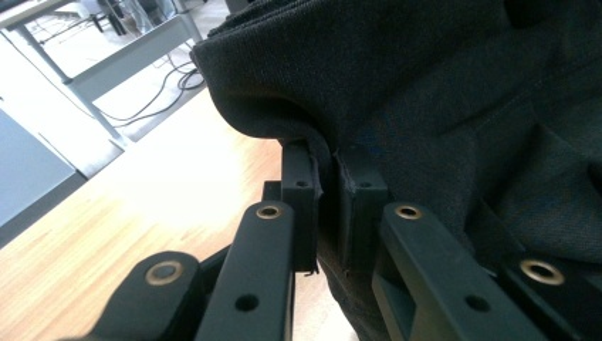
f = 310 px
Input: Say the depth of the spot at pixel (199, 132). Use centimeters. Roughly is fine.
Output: Along the camera's viewing axis, the spot at pixel (199, 132) is 42 cm out.
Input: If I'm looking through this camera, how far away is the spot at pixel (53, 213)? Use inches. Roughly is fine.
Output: Looking through the camera, the spot at pixel (53, 213) is about 15 in away.
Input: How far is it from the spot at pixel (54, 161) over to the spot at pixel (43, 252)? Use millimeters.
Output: The direct distance between the spot at pixel (54, 161) and the spot at pixel (43, 252) works out to 1592 mm.
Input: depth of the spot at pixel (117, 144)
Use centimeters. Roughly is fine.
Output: Relative to the camera, the spot at pixel (117, 144) sits at a depth of 172 cm.
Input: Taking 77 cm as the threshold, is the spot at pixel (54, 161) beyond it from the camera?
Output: yes
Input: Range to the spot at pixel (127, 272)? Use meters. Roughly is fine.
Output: From where the picture was taken, the spot at pixel (127, 272) is about 0.29 m away.
